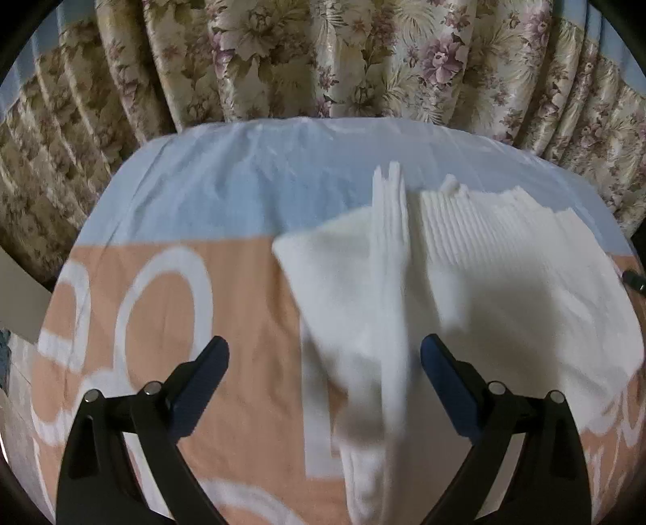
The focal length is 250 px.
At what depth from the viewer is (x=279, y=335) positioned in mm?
161

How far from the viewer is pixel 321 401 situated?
5.45 inches

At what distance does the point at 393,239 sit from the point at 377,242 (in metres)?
0.01

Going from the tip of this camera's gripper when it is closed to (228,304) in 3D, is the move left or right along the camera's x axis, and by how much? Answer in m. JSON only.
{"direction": "left", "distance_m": 0.070}

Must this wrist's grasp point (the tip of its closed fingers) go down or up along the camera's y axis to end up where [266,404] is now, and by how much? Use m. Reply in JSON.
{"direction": "down", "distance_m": 0.053}

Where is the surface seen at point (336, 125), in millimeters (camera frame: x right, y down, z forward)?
(19, -197, 312)

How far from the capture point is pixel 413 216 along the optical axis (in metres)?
0.19

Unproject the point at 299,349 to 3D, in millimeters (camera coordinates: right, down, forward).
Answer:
(-16, 55, 157)

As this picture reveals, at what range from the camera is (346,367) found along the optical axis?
0.13 meters

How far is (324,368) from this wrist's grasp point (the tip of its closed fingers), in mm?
37

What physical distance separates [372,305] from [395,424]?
67 millimetres

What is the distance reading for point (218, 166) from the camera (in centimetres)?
26.0

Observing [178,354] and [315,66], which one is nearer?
[178,354]

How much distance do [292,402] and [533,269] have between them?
23.8 centimetres

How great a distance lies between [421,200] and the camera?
20.8 centimetres

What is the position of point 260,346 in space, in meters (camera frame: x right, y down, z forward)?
(-0.042, 0.055, 0.157)

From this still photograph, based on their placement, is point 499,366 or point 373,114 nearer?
point 499,366

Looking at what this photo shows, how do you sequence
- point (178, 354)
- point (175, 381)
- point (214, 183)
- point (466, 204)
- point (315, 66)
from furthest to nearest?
point (315, 66), point (214, 183), point (466, 204), point (178, 354), point (175, 381)

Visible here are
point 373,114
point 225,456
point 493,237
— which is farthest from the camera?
point 373,114

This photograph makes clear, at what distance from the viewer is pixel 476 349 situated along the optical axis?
0.447 feet

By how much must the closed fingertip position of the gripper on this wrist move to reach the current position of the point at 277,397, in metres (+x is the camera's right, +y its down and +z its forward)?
(-0.029, 0.049, 0.009)

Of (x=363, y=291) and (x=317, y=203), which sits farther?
(x=317, y=203)

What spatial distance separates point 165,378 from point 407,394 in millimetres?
161

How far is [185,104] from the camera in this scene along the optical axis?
0.43 metres

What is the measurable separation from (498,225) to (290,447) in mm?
262

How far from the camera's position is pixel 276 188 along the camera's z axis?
24.0cm

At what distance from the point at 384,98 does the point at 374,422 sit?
2.181 ft
